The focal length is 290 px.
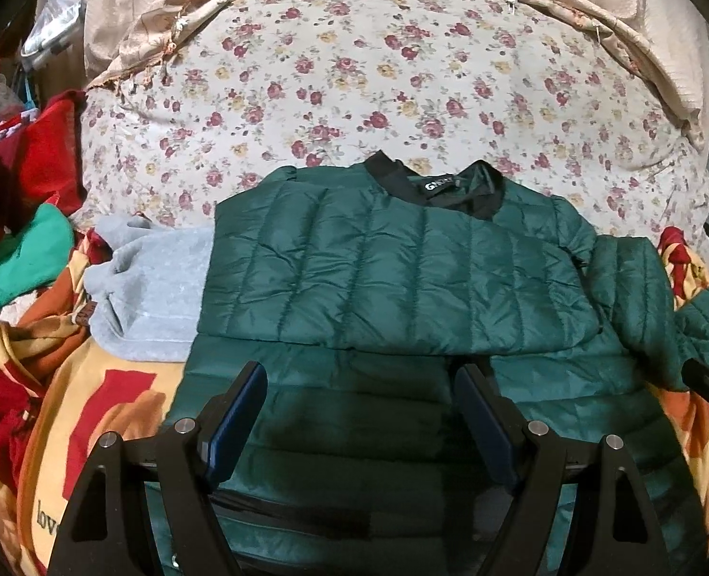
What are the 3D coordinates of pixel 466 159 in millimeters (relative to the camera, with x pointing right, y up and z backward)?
(150, 175, -353)

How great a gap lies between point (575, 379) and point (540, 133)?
0.365 m

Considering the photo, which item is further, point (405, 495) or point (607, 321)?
point (607, 321)

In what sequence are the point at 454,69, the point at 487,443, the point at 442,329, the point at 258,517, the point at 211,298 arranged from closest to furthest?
1. the point at 487,443
2. the point at 258,517
3. the point at 442,329
4. the point at 211,298
5. the point at 454,69

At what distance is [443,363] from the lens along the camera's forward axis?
0.219 metres

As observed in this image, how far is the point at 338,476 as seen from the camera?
5.81 inches

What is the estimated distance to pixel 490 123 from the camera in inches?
13.30

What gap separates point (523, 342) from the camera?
0.708 ft

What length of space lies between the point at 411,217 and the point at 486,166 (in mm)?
157

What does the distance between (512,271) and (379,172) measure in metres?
0.178

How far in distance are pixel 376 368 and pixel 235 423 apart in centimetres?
14.6

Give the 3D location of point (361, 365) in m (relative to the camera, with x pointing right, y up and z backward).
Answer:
(0.005, -0.058, -0.216)

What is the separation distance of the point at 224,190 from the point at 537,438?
43.2 centimetres

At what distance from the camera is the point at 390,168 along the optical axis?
1.018 feet

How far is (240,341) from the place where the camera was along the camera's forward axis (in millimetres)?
224

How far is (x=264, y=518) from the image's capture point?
0.407ft

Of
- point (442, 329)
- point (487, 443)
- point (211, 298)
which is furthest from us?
point (211, 298)

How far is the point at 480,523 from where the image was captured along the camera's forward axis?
0.118 meters

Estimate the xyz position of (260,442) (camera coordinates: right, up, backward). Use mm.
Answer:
(-61, -99, -164)

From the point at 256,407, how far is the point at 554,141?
51.5 centimetres

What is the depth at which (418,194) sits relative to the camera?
29.9cm

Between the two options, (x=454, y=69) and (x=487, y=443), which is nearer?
(x=487, y=443)

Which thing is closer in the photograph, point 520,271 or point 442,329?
point 442,329
